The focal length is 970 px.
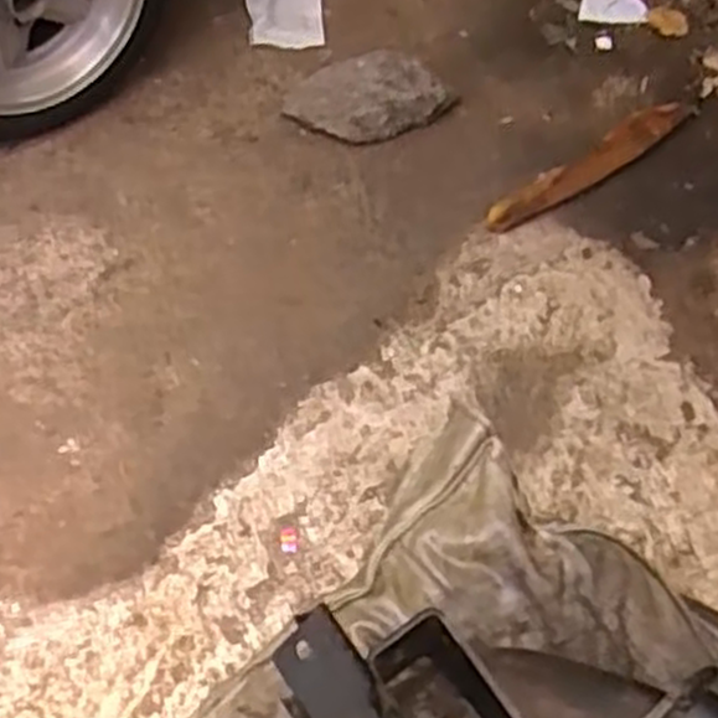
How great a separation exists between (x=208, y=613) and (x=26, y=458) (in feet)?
1.062

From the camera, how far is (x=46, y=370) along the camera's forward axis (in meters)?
1.352

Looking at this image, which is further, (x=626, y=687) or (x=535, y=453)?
(x=535, y=453)

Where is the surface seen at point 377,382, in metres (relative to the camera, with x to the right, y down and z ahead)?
(0.026, 0.034, 1.407)

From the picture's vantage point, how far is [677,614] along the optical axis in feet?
2.354

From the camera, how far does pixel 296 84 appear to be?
1.558 m

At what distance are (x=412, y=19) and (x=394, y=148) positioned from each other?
31.7 cm

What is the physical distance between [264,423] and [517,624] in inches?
28.43

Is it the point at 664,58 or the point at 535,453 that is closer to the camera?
the point at 535,453

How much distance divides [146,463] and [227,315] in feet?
0.840

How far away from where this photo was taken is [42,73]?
57.09 inches

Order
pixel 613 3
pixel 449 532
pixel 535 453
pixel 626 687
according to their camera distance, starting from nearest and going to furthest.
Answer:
1. pixel 626 687
2. pixel 449 532
3. pixel 535 453
4. pixel 613 3

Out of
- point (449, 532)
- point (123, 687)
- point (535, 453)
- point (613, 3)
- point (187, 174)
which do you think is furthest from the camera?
point (613, 3)

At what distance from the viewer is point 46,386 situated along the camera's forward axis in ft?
4.412

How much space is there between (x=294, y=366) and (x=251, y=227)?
25.2 centimetres

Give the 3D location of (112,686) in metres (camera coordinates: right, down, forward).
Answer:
(-0.307, 0.407, 1.198)

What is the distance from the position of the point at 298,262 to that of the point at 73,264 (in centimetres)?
34.0

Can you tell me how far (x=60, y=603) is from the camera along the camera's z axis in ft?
3.983

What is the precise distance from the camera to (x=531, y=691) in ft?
1.923

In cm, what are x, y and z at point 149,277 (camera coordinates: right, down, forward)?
(-31.5, -12.3, 144.1)

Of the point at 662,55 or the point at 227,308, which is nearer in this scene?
the point at 227,308

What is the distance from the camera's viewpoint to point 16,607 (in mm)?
1200

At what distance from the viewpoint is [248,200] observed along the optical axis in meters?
1.525
